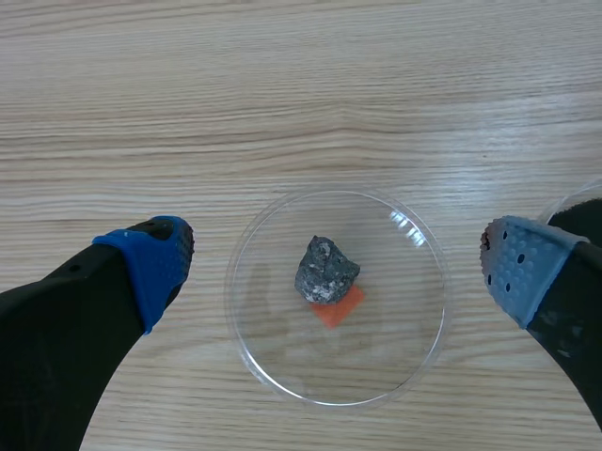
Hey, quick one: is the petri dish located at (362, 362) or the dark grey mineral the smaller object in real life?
dark grey mineral
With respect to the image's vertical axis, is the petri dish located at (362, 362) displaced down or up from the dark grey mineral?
down
